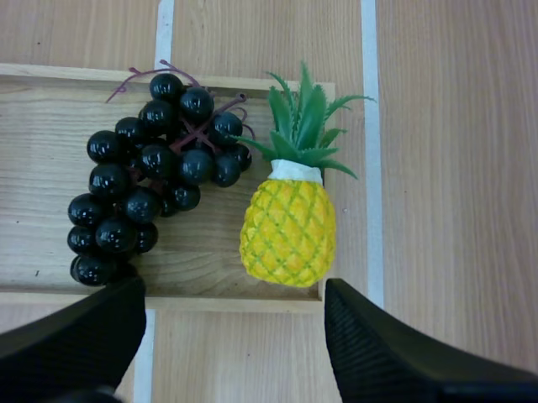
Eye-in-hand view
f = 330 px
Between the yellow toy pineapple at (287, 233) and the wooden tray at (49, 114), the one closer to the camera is the yellow toy pineapple.
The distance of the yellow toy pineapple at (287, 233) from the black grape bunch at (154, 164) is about 8.3 centimetres.
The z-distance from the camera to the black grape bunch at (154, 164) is 18.1 centimetres.
